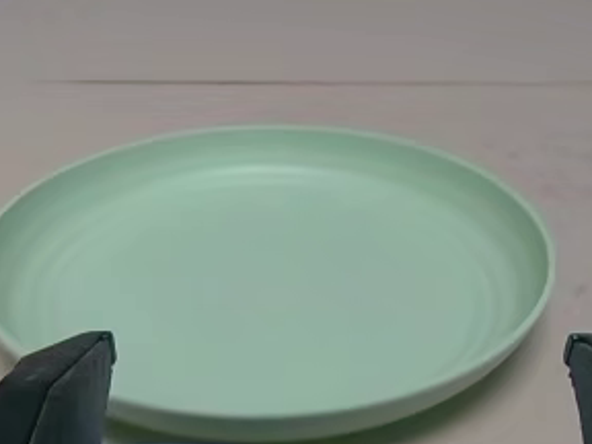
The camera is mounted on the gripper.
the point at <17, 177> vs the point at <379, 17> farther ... The point at <379, 17>.
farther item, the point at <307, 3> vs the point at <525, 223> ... The point at <307, 3>.
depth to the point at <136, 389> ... 0.227 m.
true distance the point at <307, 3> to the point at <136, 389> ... 0.524 m.
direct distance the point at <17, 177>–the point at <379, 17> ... 0.353 m.
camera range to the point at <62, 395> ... 0.098 m.
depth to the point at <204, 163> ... 0.358 m.
